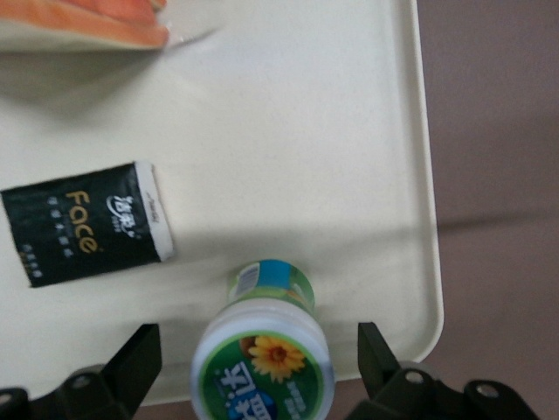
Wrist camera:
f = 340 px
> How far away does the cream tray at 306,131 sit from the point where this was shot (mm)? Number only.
193
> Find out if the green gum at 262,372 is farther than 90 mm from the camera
Yes.
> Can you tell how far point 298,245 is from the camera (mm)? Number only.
201
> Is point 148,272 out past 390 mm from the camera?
No.
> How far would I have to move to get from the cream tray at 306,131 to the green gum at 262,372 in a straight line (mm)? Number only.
127
